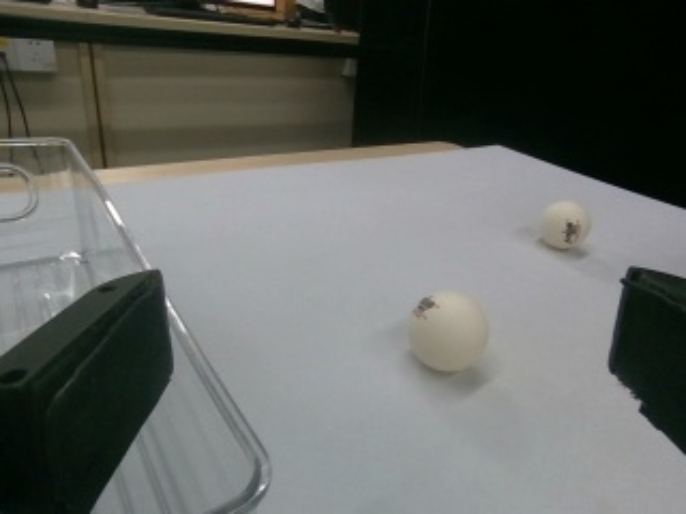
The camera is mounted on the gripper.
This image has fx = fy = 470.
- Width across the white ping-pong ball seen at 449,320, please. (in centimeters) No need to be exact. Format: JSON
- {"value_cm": 4}
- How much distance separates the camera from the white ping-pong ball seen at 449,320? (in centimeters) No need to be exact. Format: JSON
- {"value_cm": 22}
